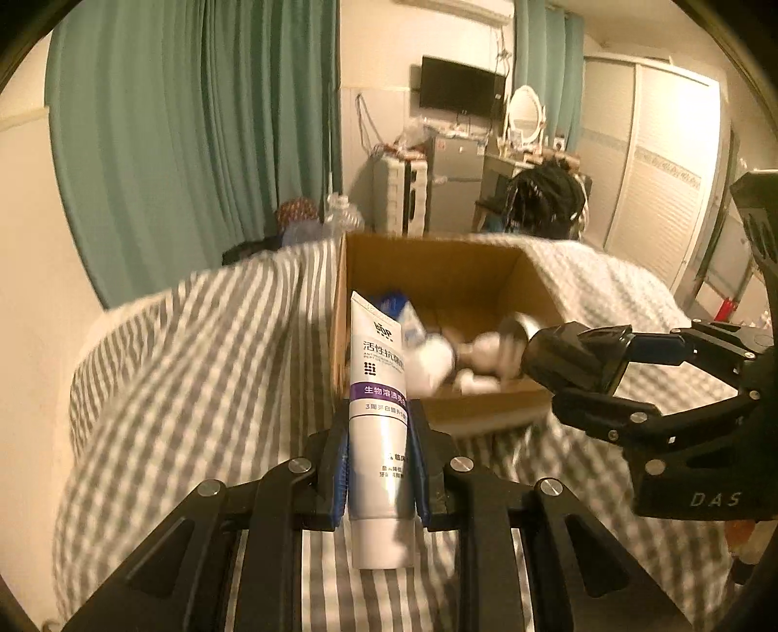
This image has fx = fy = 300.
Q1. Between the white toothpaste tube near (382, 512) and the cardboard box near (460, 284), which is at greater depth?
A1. The cardboard box sits farther back.

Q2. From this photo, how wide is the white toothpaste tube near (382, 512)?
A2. That'd be about 0.8 in.

